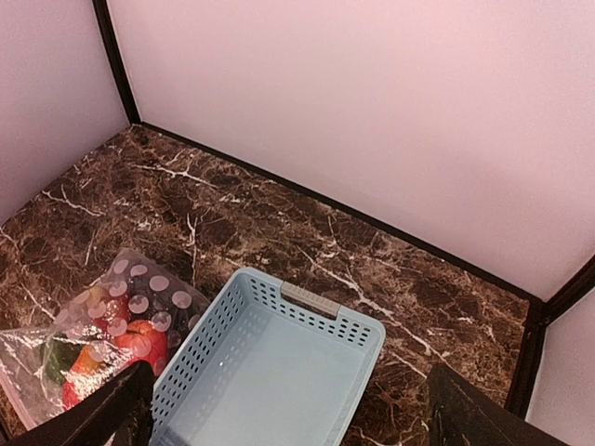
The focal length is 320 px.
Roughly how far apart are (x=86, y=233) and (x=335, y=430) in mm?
589

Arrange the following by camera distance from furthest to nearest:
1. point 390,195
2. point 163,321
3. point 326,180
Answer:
point 326,180, point 390,195, point 163,321

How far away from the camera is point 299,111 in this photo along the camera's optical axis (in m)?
0.548

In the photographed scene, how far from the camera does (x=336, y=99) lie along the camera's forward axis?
1.605ft

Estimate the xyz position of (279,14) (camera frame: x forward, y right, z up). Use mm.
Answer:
(434, -15, 334)

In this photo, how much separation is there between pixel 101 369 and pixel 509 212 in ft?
2.047

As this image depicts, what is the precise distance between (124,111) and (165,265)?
628 millimetres

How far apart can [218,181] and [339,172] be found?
0.842 ft

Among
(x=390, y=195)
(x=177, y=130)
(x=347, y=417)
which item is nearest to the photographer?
(x=347, y=417)

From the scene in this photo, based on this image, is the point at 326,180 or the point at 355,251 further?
the point at 326,180

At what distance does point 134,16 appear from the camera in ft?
2.002

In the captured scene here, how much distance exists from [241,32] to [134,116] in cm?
56.5

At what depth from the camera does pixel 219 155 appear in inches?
28.47

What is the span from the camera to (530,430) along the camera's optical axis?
48mm

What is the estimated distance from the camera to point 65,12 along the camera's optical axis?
0.562 m

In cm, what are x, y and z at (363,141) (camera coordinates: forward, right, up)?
(51.2, 12.4, 13.7)

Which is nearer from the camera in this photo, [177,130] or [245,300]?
[245,300]

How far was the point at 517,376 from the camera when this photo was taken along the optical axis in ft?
1.193

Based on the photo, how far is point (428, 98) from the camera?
39.5 centimetres

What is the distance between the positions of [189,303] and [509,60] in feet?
1.778

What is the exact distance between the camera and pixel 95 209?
24.58 inches

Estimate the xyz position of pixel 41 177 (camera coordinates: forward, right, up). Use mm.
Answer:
(704, -697, 132)

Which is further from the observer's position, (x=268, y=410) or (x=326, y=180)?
(x=326, y=180)
